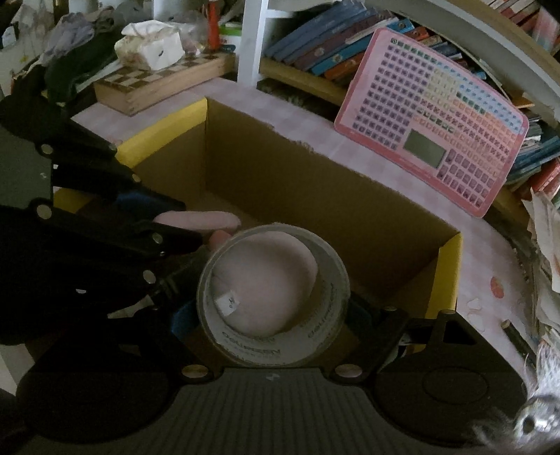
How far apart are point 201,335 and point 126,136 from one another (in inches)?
12.90

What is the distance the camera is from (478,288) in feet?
0.899

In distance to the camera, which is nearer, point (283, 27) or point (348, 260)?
point (348, 260)

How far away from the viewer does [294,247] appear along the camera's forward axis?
14.7 centimetres

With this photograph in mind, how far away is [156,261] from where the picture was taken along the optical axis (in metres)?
0.118

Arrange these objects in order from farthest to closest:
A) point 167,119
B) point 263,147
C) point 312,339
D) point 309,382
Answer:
1. point 263,147
2. point 167,119
3. point 312,339
4. point 309,382

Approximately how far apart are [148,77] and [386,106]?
420 mm

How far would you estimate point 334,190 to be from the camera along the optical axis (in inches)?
7.80

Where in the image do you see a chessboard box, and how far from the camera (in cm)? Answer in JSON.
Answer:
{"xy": [161, 84], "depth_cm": 38.6}

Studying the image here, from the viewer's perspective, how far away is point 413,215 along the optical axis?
17.0cm

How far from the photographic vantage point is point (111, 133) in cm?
34.5

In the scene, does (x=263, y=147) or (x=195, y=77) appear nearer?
(x=263, y=147)

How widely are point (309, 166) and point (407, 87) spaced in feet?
0.986

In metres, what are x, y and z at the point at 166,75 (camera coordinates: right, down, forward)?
(-0.191, -0.289, 0.386)

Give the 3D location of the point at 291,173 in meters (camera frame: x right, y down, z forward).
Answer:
(0.016, -0.050, 0.213)

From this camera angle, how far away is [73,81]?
0.355 meters

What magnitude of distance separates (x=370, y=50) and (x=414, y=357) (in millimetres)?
457

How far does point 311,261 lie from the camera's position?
0.485 ft
